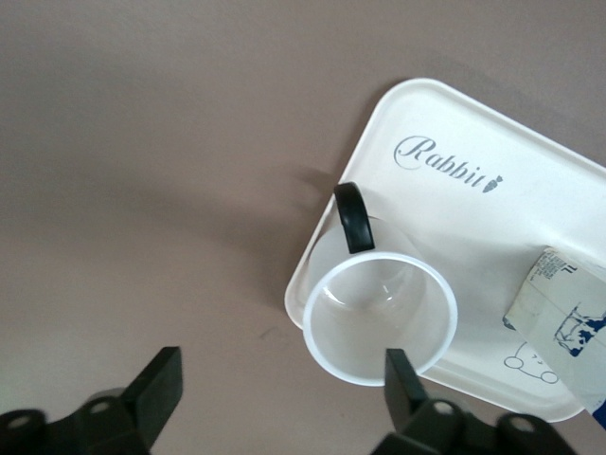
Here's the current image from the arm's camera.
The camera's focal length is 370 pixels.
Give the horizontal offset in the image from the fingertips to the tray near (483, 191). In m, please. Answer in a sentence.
For the fingers to line up with the tray near (483, 191), the hand should shift 0.149 meters right.
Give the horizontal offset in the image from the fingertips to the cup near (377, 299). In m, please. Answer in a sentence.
For the fingers to line up with the cup near (377, 299), the hand should shift 0.071 meters right.
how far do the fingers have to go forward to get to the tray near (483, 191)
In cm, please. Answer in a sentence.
Moving straight along its axis, the tool tip reaches the level of the tray near (483, 191) after 12.9 centimeters.
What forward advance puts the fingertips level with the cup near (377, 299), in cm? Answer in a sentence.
In the pointing direction, the distance still to close between the jaws and the cup near (377, 299) is 14.9 centimeters.
